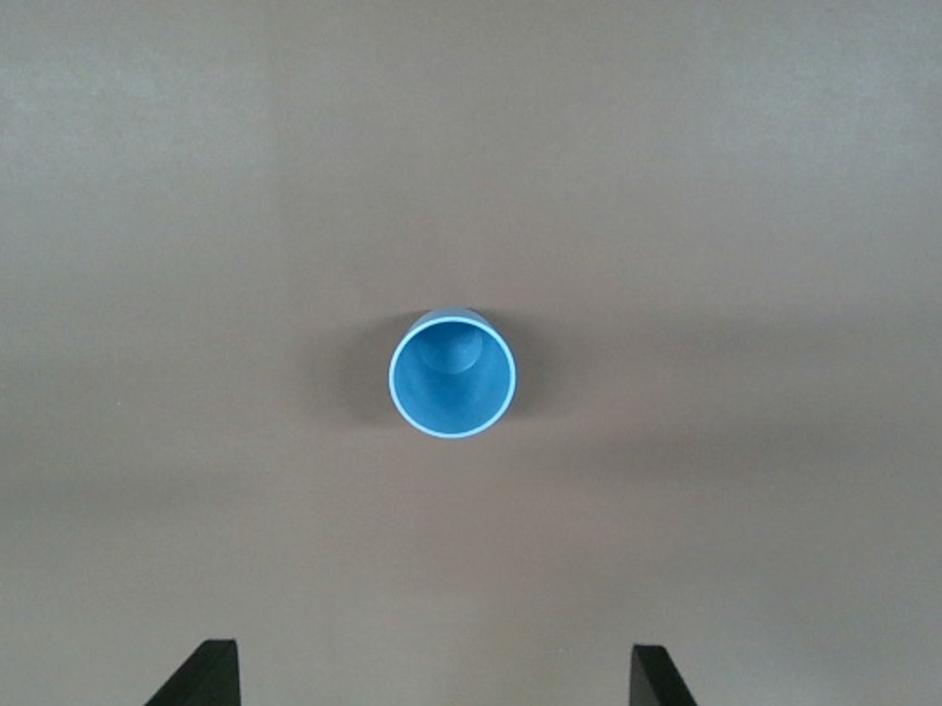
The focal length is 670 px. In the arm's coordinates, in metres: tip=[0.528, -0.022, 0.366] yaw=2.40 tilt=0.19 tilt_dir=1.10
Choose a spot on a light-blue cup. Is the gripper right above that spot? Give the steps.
Light-blue cup: at (452, 374)
Going straight down, the gripper lands at: (441, 355)
Offset right in the picture ≈ 0.009 m
Offset up in the picture ≈ -0.015 m
Picture right, in the arm's axes = (cos(yaw), sin(yaw)) = (cos(2.40), sin(2.40)) = (-0.737, 0.675)
Picture up, in the arm's axes = (-sin(yaw), cos(yaw)) = (-0.675, -0.737)
Move = offset right * picture right + offset up * picture up = 0.009 * (-0.737, 0.675) + (-0.015) * (-0.675, -0.737) = (0.003, 0.017) m
New position = tip + move = (0.528, -0.022) + (0.003, 0.017) = (0.531, -0.005) m
Length of the move = sqrt(0.003^2 + 0.017^2) = 0.017 m
Lined up (within 0.02 m)? 0.017 < 0.02, so yes
